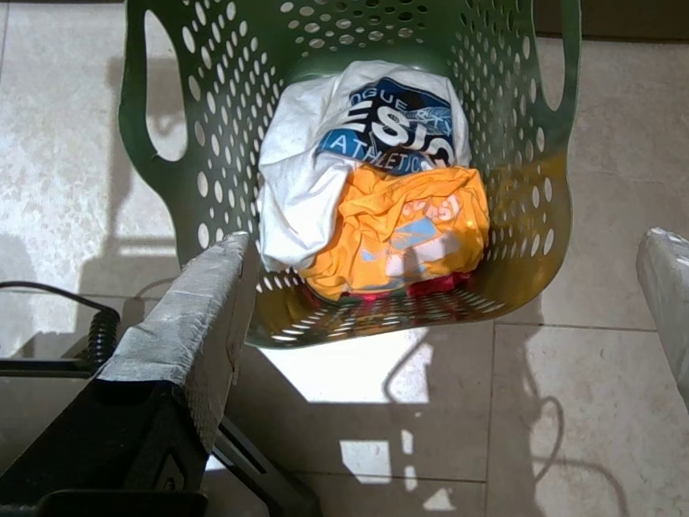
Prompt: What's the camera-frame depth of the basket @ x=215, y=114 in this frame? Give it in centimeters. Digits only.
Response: 45.3

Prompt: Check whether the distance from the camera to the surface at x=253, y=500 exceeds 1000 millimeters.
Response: no

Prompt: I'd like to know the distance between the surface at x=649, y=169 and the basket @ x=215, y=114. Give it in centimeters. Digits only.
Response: 53.1

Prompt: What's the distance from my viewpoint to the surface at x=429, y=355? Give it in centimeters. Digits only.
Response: 63.7

